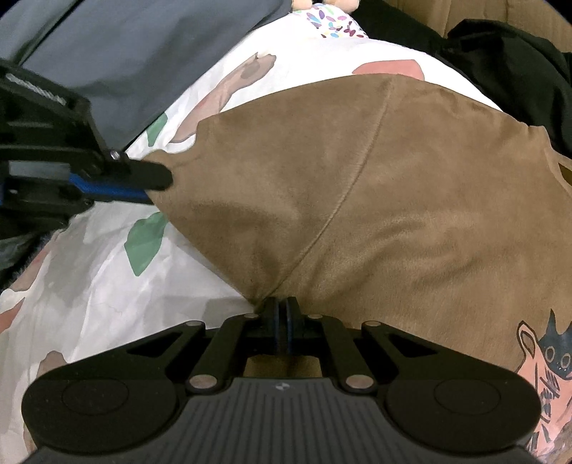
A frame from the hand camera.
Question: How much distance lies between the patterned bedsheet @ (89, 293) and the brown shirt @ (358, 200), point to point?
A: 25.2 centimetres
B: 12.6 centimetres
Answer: A

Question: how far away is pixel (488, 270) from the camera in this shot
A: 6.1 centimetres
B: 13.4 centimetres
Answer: B

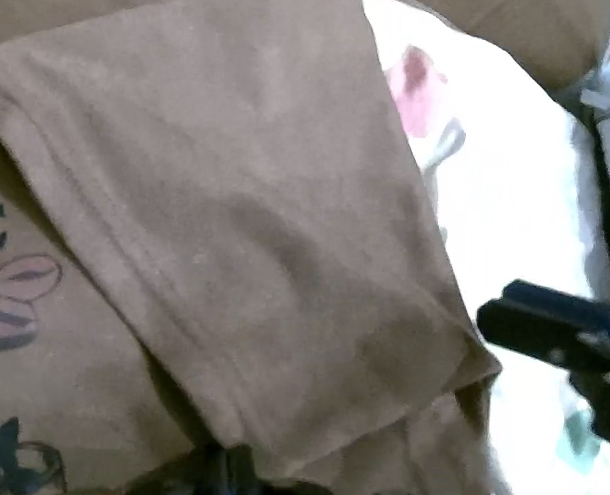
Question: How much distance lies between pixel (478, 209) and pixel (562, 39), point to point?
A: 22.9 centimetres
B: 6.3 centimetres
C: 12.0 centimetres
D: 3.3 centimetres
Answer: A

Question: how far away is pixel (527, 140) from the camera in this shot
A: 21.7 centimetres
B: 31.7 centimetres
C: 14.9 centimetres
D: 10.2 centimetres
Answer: B

